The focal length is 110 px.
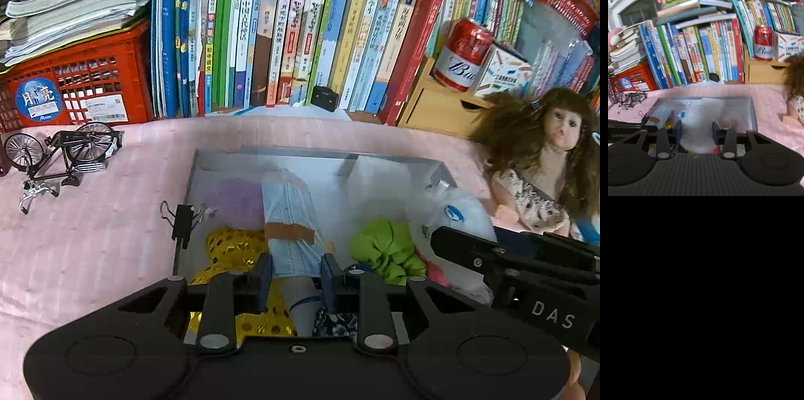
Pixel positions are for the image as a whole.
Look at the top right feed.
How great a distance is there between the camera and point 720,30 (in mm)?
317

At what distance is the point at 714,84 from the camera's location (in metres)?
0.435

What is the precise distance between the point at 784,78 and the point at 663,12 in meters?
0.495

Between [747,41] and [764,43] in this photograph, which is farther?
[747,41]

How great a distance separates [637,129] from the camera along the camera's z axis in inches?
4.95

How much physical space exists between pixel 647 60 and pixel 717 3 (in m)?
0.337

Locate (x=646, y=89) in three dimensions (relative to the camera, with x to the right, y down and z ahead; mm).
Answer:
(-272, -39, 463)

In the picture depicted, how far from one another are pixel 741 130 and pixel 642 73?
0.413m

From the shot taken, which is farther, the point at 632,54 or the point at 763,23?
the point at 632,54

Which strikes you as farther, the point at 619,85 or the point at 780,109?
the point at 619,85

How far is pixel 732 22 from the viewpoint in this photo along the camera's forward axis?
0.273 m

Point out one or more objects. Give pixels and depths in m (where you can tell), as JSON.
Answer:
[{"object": "mask pack", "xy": [661, 114]}, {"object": "box", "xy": [753, 111], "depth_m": 0.258}, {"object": "white plastic bag", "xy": [699, 120]}]

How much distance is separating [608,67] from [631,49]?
0.557ft

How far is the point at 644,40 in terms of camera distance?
1.092ft

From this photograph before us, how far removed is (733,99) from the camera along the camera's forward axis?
0.302 metres

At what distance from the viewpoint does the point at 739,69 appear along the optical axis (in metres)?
0.363

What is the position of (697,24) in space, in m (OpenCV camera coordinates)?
(-0.023, -0.248, 0.320)

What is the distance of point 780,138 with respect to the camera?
0.208m
